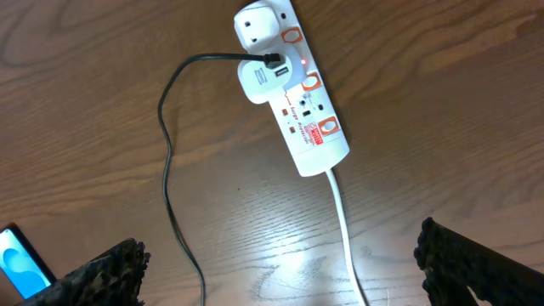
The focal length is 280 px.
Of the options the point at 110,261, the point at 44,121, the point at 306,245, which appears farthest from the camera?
the point at 44,121

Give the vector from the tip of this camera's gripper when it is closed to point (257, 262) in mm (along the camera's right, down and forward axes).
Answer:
(-16, 122, 295)

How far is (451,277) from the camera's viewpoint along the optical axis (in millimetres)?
71

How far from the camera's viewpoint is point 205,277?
410 mm

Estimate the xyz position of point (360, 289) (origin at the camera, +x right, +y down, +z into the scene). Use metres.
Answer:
(0.123, 0.186, 0.370)

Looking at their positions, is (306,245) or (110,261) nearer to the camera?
(110,261)

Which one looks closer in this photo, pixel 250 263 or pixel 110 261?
pixel 110 261

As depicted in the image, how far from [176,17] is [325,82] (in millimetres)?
204

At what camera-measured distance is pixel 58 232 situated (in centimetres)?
44.4

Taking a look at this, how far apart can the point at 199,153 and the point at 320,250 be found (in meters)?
0.209

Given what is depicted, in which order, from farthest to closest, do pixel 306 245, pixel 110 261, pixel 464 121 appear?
pixel 306 245, pixel 464 121, pixel 110 261

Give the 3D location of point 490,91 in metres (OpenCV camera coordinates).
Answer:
(0.244, -0.066, 0.300)

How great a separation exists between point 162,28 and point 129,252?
1.105 ft

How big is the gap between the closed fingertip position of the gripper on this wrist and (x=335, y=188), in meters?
0.258

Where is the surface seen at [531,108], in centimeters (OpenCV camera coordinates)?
(28.4, -4.7, 29.6)

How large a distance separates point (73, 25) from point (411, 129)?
46.1 centimetres

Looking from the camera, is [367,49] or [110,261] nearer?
[110,261]

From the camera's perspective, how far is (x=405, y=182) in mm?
334

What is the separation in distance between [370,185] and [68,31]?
1.489 feet

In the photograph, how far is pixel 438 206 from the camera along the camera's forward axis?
332 millimetres

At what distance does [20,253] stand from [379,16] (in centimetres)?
64.2

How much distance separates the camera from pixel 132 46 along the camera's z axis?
0.364 metres

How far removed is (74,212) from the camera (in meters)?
0.431

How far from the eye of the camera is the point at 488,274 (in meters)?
0.063

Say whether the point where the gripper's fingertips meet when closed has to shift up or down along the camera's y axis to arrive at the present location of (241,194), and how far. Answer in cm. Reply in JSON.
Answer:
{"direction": "down", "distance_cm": 2.3}

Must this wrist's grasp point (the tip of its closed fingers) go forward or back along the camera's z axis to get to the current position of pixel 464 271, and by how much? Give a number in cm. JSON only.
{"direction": "back", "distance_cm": 2.7}

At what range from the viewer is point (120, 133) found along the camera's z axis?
39.1 centimetres
